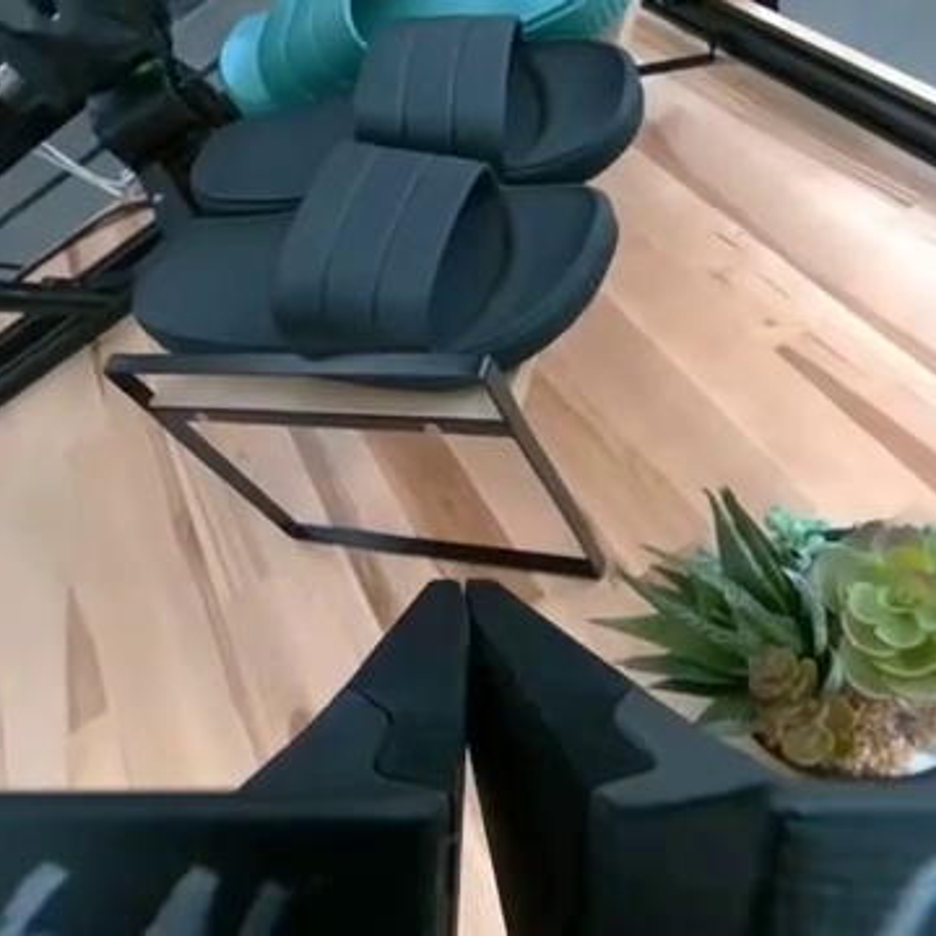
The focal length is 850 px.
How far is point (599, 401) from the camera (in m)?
0.495
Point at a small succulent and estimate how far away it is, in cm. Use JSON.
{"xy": [921, 594], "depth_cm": 29.8}
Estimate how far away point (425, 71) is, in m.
0.372
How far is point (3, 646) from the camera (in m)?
0.602
